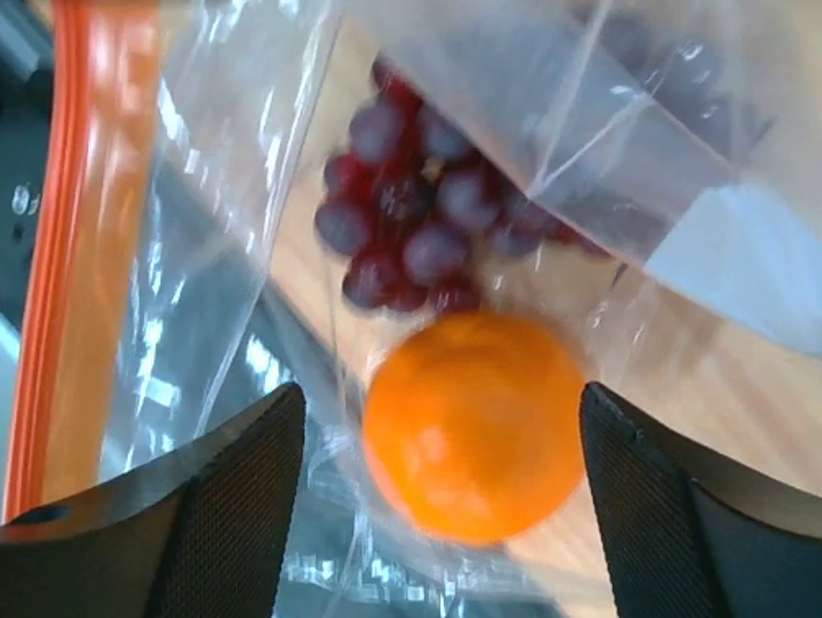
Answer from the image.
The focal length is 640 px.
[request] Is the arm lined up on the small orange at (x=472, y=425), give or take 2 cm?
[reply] no
